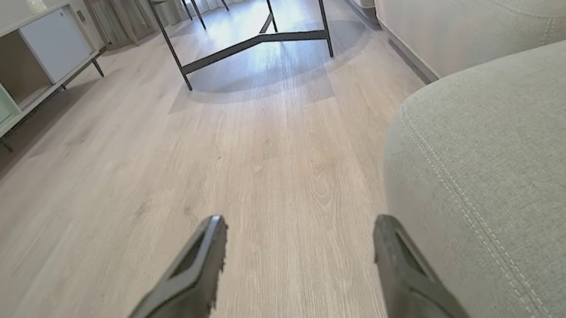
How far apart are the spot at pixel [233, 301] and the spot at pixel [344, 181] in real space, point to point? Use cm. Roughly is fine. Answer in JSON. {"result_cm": 39}
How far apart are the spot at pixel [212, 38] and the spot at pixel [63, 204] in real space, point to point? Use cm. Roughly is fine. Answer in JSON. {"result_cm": 179}
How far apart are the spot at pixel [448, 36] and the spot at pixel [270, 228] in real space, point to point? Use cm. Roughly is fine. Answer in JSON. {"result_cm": 62}
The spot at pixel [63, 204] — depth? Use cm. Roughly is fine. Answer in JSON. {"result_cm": 134}
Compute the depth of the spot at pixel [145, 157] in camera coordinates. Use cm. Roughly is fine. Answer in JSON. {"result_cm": 144}
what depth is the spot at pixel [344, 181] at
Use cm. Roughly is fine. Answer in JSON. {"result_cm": 94}
